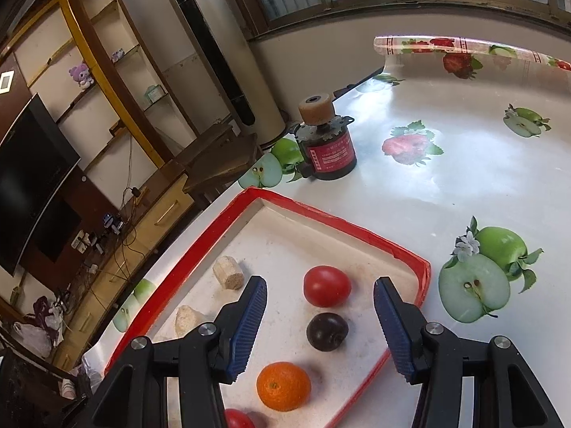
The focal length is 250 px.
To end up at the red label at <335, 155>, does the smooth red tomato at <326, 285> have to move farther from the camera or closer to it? farther
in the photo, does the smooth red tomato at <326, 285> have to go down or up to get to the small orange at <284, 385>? down
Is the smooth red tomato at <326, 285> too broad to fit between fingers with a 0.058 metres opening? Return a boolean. False
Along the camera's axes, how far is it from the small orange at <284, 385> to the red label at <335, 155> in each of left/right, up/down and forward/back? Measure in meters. 0.039 right; 0.169 up; 0.128 forward
